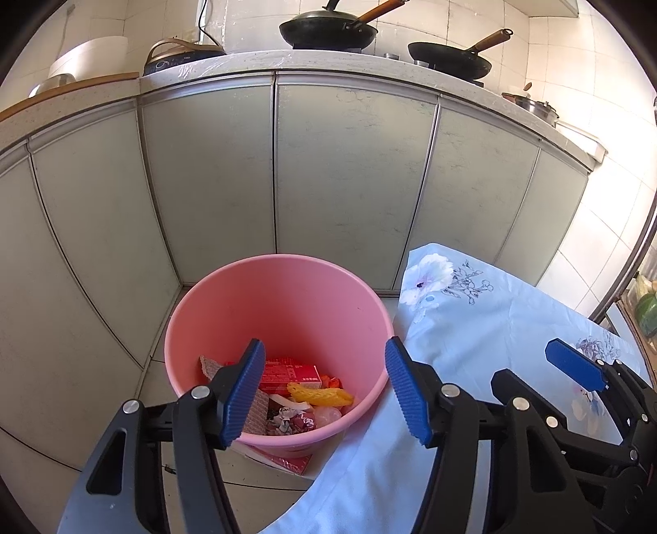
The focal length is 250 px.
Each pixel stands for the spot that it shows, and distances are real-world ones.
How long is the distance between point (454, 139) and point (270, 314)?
61.2 cm

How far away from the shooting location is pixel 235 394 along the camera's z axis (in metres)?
0.08

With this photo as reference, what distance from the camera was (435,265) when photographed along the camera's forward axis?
1.052 ft

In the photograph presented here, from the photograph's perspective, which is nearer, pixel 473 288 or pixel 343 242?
pixel 473 288

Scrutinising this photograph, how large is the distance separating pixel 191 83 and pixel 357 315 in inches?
24.95

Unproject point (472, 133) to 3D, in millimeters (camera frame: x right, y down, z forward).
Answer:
(388, -385, 507)

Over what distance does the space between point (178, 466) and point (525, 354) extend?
0.34m

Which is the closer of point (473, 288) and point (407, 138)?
point (473, 288)

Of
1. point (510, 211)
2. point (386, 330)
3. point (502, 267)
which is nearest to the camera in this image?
point (386, 330)

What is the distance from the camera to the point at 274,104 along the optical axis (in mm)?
474

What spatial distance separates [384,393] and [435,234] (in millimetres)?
650

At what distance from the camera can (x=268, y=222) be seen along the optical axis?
0.69 m

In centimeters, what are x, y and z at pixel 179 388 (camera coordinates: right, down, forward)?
(-11.8, 8.8, 16.4)

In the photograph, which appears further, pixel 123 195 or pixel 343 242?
pixel 343 242

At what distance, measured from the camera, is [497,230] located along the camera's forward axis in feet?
2.33

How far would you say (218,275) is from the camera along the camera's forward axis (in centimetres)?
27.7

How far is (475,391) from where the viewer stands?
195 millimetres

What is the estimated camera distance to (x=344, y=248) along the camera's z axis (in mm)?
760

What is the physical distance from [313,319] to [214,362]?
14.6 centimetres

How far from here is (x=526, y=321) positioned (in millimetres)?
260

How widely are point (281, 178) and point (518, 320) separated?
1.943 ft

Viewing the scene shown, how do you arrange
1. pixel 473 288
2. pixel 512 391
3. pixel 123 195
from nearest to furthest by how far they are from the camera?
1. pixel 512 391
2. pixel 473 288
3. pixel 123 195

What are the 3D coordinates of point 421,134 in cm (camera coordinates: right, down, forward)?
(23.8, -36.0, 52.4)
